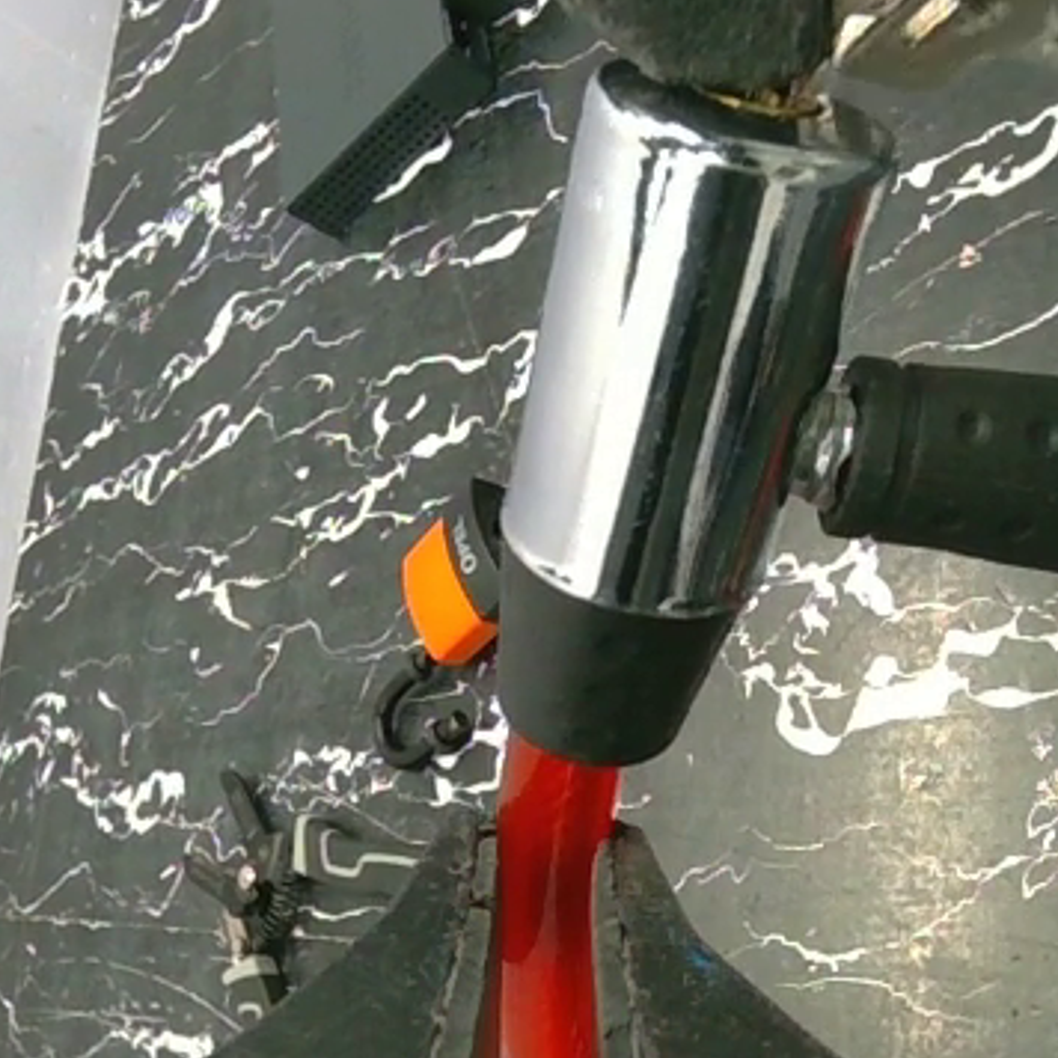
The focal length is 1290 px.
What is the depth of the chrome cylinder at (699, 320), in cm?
10.3
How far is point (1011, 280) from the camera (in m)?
0.312
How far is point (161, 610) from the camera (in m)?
0.563
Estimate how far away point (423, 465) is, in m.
0.458
